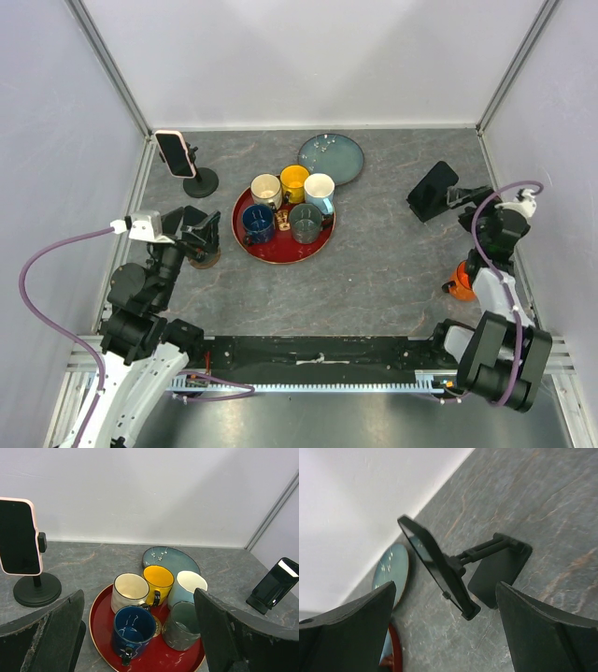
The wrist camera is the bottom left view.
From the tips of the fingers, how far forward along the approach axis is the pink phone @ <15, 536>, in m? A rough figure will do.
The pink phone @ <15, 536>: 0.20 m.
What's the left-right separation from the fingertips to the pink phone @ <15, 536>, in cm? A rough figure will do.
23 cm left to line up with the pink phone @ <15, 536>.
